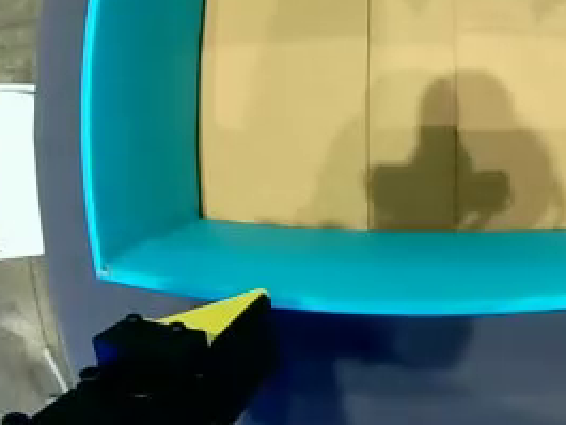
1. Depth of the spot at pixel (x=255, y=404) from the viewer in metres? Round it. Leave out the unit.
0.42
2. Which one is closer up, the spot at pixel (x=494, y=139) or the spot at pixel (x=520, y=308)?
spot at pixel (x=520, y=308)
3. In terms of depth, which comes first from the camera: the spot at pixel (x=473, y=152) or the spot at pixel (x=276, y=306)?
spot at pixel (x=276, y=306)
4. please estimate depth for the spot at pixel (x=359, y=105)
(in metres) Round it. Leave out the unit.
0.33
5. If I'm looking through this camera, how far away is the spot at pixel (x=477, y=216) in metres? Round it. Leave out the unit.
0.32
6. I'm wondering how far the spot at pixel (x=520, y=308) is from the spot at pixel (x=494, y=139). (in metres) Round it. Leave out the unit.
0.16
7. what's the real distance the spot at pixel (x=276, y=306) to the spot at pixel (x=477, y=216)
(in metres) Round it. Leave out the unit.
0.18
